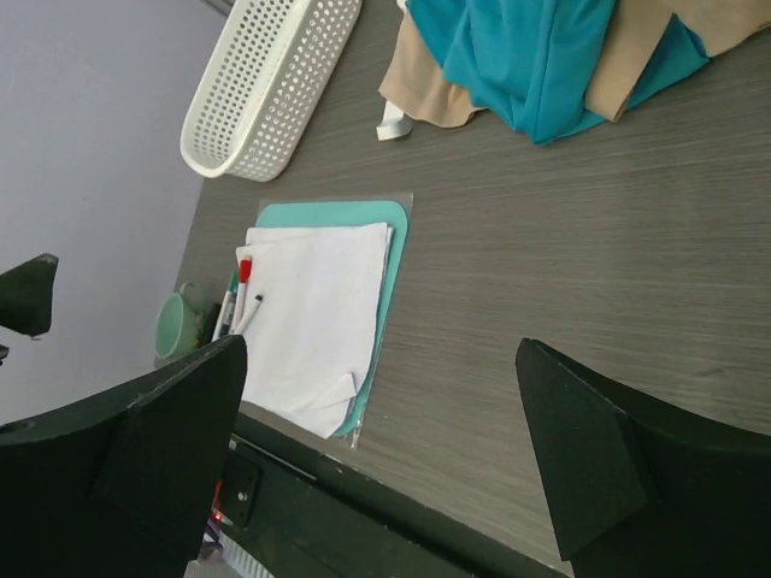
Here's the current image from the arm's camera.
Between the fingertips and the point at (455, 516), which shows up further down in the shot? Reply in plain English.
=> In the shot, the point at (455, 516) appears further down.
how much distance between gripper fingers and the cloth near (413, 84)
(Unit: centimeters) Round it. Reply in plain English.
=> The gap between the jaw tips and the cloth near (413, 84) is about 42 cm.
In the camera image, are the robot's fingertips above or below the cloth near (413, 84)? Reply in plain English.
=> The robot's fingertips appear below the cloth near (413, 84) in the camera image.
